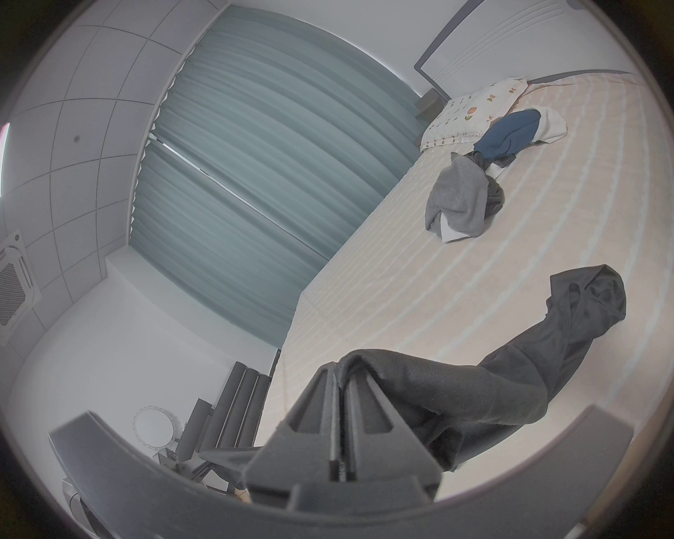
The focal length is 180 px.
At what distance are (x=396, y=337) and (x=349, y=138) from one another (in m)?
1.50

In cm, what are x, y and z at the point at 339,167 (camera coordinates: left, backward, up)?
(-2.9, -138.5, 84.6)

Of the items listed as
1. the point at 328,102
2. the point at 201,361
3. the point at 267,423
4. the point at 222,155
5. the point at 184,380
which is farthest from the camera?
the point at 201,361

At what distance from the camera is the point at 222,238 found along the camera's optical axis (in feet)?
5.58

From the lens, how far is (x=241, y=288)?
2.01 metres

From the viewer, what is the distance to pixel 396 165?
1.36 meters

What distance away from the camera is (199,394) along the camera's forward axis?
160.8cm

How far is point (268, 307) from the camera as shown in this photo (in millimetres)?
2128

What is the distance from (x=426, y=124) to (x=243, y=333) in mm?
3232

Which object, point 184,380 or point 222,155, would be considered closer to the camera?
point 222,155

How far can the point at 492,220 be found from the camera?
334 mm

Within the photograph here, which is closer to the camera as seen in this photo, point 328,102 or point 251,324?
point 328,102

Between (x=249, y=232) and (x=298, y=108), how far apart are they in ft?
3.93

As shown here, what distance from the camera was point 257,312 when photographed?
218.7 centimetres

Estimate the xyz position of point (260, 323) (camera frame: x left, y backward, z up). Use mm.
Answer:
(1022, -2286, -718)

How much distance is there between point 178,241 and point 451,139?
270.1 centimetres

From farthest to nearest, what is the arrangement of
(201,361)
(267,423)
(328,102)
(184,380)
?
1. (201,361)
2. (184,380)
3. (328,102)
4. (267,423)

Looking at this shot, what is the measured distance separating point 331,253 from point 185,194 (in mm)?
1676

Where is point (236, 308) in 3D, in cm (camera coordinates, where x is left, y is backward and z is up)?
(131.2, -218.1, -51.2)

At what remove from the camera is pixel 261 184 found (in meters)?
1.45

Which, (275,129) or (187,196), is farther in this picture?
(187,196)

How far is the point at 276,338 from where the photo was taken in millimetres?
2431

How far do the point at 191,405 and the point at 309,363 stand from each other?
2148 millimetres
